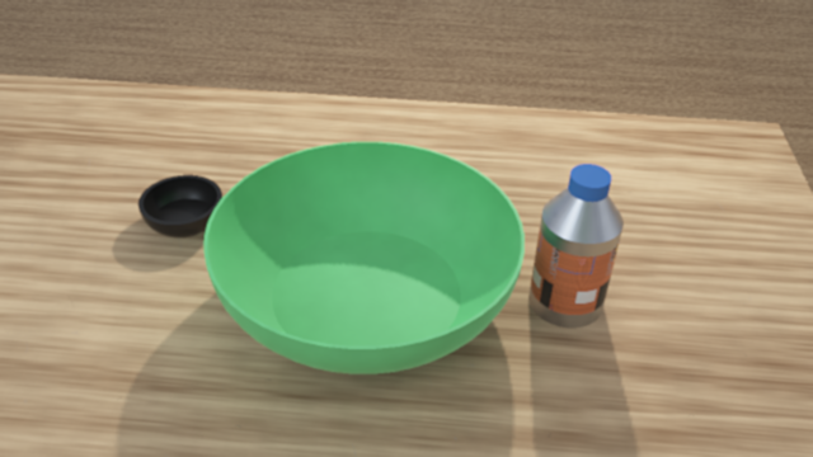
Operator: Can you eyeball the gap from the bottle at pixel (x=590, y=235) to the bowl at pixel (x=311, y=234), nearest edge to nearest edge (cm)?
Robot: 1.2
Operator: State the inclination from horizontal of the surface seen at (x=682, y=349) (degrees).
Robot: 0
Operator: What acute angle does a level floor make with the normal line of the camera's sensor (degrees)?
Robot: 40
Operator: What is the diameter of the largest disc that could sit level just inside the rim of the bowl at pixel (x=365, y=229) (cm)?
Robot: 24.0
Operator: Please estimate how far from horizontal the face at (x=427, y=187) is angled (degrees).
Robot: 60
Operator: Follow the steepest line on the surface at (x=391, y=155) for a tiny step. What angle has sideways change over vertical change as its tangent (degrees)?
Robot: 8
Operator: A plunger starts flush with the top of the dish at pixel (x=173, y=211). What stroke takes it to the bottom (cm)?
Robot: 2.0
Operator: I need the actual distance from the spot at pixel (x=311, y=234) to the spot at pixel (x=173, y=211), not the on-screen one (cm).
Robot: 13.6
